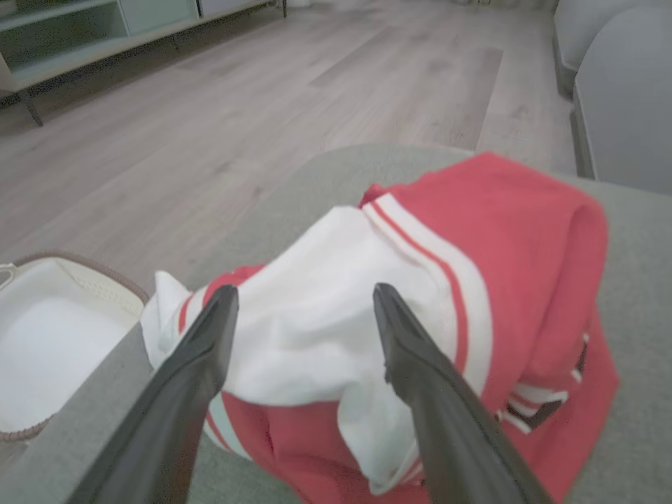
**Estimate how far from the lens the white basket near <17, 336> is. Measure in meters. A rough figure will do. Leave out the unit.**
0.45

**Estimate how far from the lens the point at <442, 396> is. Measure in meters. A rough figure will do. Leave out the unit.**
0.07

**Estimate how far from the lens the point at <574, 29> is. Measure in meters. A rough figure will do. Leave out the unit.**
1.41

